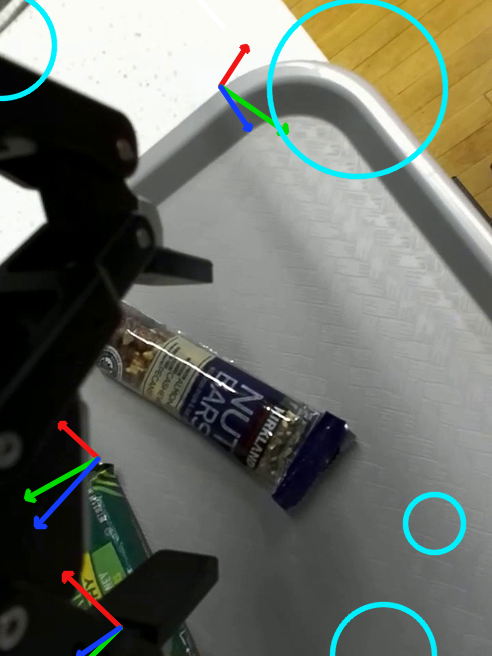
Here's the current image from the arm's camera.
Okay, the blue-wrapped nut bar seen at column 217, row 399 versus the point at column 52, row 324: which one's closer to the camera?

the point at column 52, row 324

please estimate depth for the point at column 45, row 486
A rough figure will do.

86mm

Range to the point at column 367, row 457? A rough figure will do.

226mm

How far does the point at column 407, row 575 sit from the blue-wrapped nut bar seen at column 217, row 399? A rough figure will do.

112mm

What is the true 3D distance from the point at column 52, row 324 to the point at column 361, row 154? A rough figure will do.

198mm

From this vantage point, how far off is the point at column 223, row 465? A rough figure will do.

246mm

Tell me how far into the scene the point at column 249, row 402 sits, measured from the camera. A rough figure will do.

226mm

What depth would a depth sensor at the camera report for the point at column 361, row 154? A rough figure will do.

239mm

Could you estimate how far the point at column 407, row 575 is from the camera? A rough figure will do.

216mm

